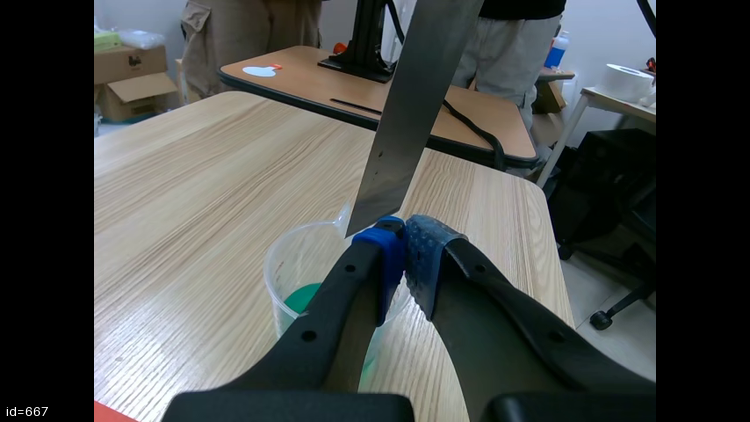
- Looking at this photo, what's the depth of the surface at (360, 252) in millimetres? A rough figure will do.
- 99 mm
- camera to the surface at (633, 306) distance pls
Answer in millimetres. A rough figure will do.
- 1437 mm
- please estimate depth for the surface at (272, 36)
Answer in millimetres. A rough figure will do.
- 1071 mm
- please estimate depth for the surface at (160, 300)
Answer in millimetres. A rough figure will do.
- 278 mm
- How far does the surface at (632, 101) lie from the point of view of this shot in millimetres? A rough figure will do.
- 1373 mm
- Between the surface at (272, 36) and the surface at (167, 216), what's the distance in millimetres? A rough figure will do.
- 919 mm
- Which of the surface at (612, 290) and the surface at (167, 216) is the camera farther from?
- the surface at (612, 290)
